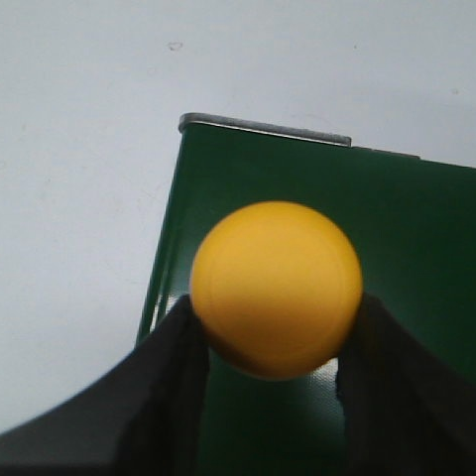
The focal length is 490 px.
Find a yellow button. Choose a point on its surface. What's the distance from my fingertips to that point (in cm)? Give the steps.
Where the fingertips would meet: pixel (272, 356), depth ≈ 11.6 cm
Yellow button: pixel (277, 277), depth ≈ 11.1 cm
Forward = object depth - fingertip depth = 11.1 - 11.6 = -0.5 cm
Right of the fingertips ≈ 0.1 cm
Down from the fingertips ≈ -1.9 cm
Distance = √(forward² + right² + down²) = √((-0.5)² + 0.1² + (-1.9)²) = 2.0 cm
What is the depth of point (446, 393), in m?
0.07
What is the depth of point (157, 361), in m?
0.08
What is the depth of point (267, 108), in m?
0.30
